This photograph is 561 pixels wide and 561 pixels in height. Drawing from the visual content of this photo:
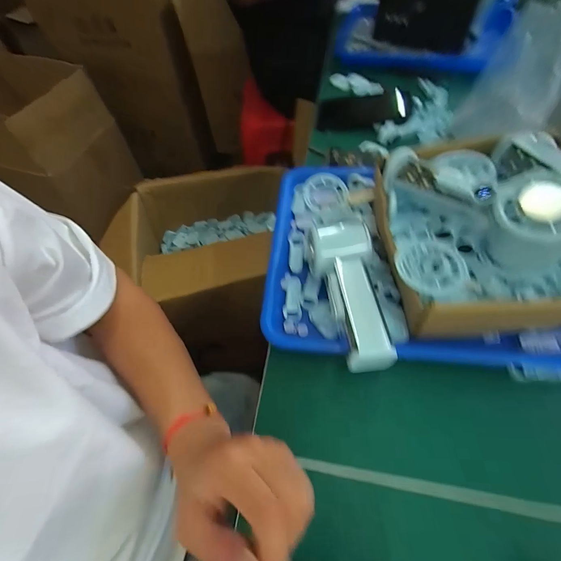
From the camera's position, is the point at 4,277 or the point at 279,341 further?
the point at 279,341

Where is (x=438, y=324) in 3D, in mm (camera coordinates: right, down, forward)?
(138, 38, 265)

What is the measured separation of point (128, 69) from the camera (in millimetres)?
1208

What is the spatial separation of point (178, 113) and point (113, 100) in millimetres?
287

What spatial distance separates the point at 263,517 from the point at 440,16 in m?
0.76

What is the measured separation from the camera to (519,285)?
254mm

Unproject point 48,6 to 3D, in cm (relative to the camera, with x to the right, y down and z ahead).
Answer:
(-84.9, -100.2, 111.6)

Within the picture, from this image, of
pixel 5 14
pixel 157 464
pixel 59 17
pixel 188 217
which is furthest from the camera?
pixel 5 14

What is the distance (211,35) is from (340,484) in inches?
47.60

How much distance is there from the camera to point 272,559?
6.12 inches

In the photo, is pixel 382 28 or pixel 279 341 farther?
pixel 382 28

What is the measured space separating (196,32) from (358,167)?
945mm

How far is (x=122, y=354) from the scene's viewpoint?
0.885 feet

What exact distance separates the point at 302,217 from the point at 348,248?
3.97 inches

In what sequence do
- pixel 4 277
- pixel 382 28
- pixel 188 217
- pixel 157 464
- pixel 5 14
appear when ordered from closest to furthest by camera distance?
1. pixel 4 277
2. pixel 157 464
3. pixel 382 28
4. pixel 188 217
5. pixel 5 14

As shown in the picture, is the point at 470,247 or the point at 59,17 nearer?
the point at 470,247

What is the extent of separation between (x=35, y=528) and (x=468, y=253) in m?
0.36

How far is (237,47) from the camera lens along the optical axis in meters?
0.94

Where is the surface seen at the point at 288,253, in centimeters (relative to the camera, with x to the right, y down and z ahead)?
(0.9, -3.2, 36.5)

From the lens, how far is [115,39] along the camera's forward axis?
1134mm

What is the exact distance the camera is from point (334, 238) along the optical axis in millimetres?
316

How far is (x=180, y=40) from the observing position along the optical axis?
1.04m

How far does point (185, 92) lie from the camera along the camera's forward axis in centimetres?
122.4
